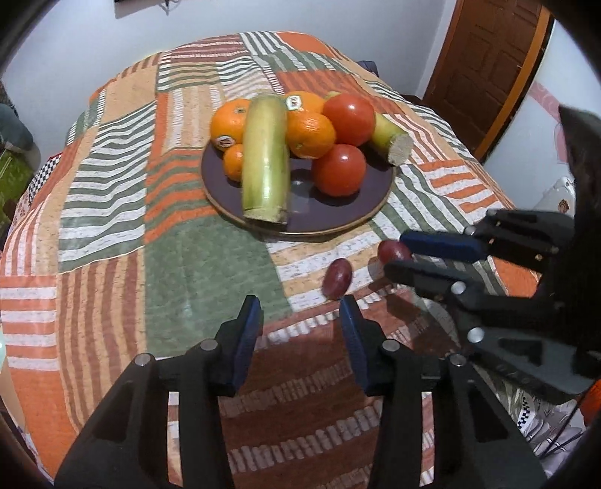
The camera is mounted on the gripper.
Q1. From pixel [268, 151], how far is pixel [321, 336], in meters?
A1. ~0.131 meters

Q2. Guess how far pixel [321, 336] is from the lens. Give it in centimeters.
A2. ~13.6 centimeters

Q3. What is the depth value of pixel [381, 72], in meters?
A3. ~1.389 meters

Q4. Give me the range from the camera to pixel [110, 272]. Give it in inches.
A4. ~5.9 inches

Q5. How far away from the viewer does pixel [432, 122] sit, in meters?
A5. ~0.316 meters

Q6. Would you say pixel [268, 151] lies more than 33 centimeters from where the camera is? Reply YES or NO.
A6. NO

